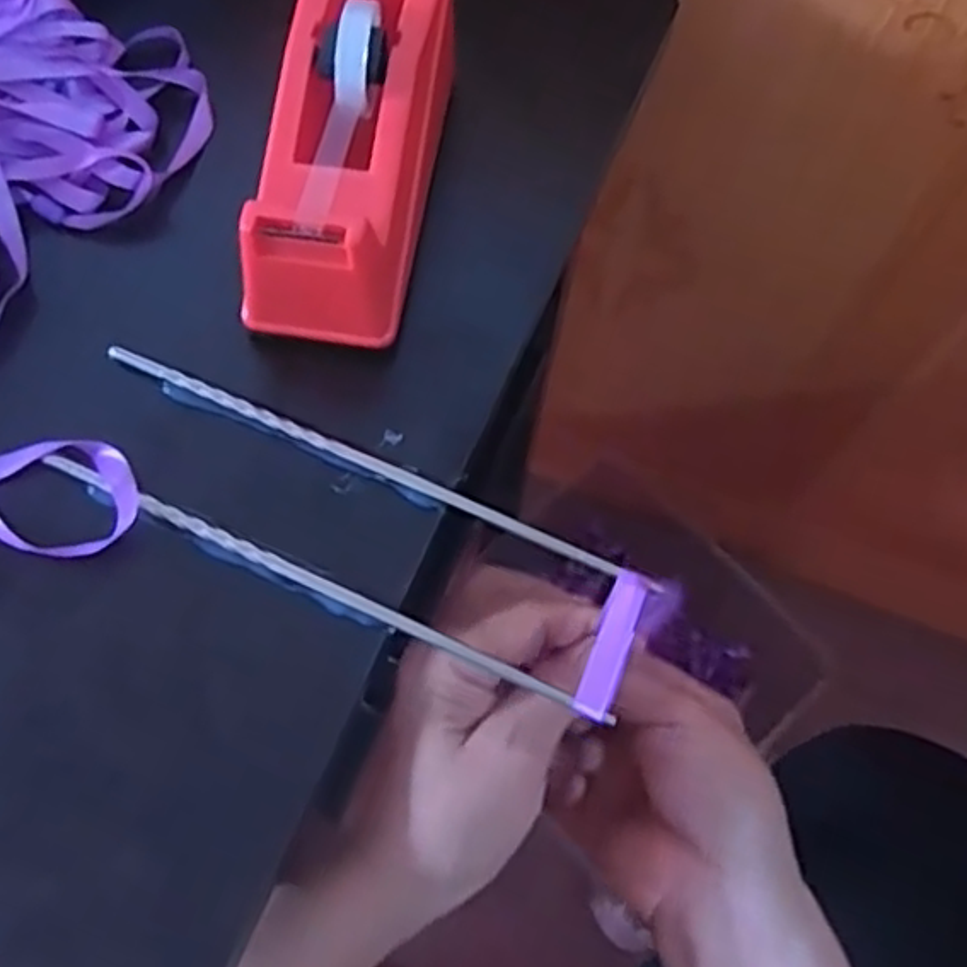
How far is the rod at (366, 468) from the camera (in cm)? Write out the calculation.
Endpoints: (109, 356), (620, 572)
Actual span ~ 20.6 cm
Span in the image = sqrt((620 - 109)**2 + (572 - 356)**2) = 555 px
Focal length ~ 980 px
Distance = focal length * actual span / span in the image = 980 * 20.6 / 555 = 36.4 cm
